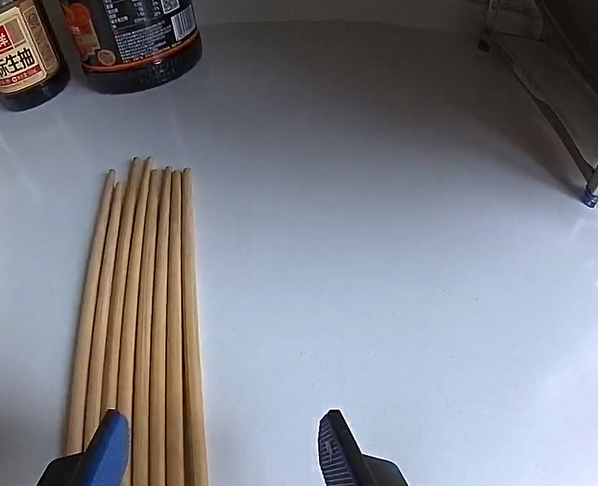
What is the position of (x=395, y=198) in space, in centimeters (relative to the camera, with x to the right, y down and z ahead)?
(5.4, -2.6, 23.7)

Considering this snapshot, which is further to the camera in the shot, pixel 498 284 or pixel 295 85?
pixel 295 85

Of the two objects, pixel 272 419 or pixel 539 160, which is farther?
pixel 539 160

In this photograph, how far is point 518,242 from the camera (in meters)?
0.221

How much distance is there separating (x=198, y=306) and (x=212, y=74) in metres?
0.213

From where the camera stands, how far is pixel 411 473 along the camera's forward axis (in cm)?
14.7

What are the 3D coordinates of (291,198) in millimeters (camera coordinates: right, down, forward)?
(-3, -24, 234)

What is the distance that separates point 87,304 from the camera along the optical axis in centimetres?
18.7

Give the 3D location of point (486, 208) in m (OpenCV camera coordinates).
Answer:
(0.110, -0.024, 0.236)

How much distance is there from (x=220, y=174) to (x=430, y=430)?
0.574 feet

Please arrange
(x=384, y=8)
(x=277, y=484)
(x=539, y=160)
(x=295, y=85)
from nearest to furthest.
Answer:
(x=277, y=484)
(x=539, y=160)
(x=295, y=85)
(x=384, y=8)

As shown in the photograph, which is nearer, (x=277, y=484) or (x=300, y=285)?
(x=277, y=484)

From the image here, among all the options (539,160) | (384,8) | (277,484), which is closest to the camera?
(277,484)

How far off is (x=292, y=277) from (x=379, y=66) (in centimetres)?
22.1

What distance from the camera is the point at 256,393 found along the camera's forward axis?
0.544ft

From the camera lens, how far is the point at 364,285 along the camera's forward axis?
20.0 centimetres

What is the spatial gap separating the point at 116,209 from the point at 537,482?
250 millimetres

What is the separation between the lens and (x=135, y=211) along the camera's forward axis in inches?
8.85

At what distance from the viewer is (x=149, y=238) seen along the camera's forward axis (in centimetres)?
21.1

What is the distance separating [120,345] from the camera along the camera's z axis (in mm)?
175

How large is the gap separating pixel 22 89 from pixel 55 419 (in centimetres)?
28.5

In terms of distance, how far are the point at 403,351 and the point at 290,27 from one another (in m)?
0.329

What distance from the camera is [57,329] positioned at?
181 millimetres
